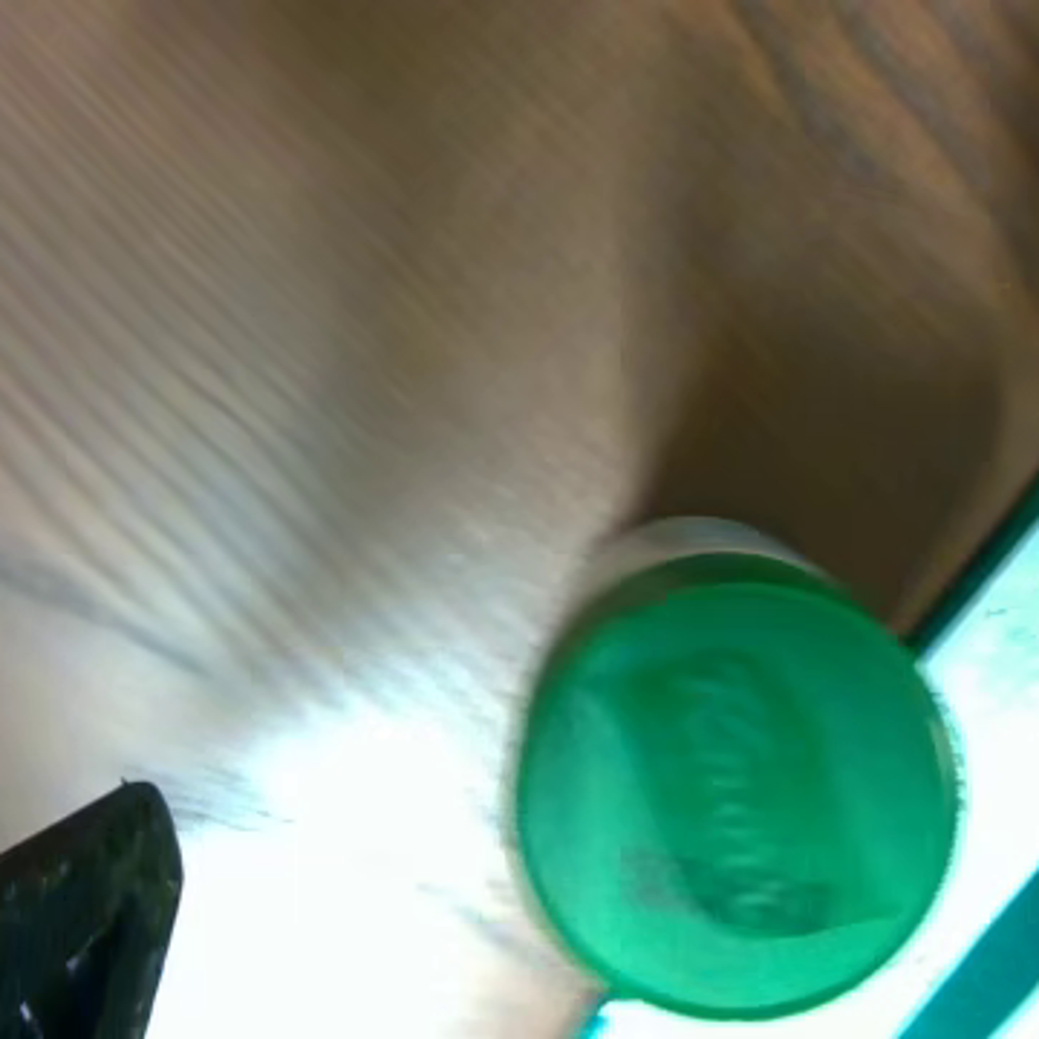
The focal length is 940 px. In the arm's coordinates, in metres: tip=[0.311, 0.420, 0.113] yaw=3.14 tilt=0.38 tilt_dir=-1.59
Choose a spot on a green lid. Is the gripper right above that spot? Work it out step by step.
Green lid: at (740, 789)
Spot straight below the gripper: (611, 740)
Error right in the image ≈ 0.019 m
Error up in the image ≈ -0.006 m
Image right, in the arm's axes = (cos(yaw), sin(yaw)) = (cos(3.14), sin(3.14)) = (-1.000, 0.002)
Image up, in the arm's axes = (-sin(yaw), cos(yaw)) = (-0.002, -1.000)
Move = error right × image right + error up × image up = 0.019 × (-1.000, 0.002) + (-0.006) × (-0.002, -1.000) = (-0.019, 0.006) m
Goal = tip + move = (0.311, 0.420) + (-0.019, 0.006) = (0.292, 0.426) m
Distance to move = √((-0.019)² + 0.006²) = 0.01992 m
Lined up (within 0.02 m)? 0.01992 < 0.02, so yes
